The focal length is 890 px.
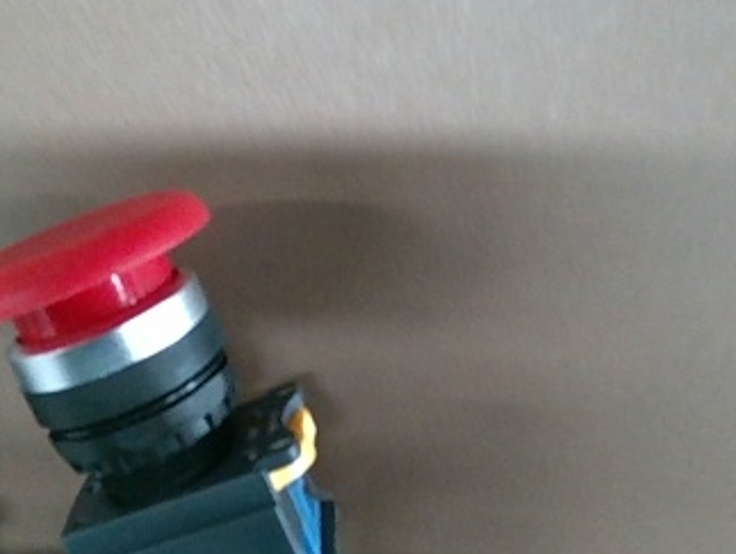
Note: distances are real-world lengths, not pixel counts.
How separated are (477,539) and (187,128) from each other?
0.090 meters

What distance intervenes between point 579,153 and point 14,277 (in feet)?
0.297

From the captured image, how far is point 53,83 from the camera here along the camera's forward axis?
0.469ft

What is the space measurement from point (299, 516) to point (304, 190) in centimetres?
5.3

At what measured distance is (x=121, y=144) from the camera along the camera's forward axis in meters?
0.145

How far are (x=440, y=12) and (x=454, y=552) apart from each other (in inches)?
3.74

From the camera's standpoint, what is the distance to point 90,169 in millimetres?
146

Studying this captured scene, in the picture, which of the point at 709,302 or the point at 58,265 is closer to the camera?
the point at 58,265

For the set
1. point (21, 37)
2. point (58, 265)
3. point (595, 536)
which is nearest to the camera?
point (58, 265)

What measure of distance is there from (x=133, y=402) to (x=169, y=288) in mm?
17

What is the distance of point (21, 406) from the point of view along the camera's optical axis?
0.505 feet

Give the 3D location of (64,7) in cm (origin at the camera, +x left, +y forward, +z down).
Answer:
(4.9, 14.1, -4.3)

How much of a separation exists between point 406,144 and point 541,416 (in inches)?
2.10

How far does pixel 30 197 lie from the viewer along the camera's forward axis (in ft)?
0.481

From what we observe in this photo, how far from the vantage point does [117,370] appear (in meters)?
0.117

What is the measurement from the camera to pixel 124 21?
0.464 ft

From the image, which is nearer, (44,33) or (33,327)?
(33,327)

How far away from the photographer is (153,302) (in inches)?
4.68

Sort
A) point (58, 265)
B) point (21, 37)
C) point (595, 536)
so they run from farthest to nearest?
point (595, 536) → point (21, 37) → point (58, 265)

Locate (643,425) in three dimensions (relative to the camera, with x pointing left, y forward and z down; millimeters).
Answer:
(-48, 158, 26)

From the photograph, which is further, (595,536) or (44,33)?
(595,536)

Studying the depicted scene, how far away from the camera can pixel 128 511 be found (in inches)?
4.69

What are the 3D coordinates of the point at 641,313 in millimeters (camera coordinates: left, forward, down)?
(-47, 154, 6)
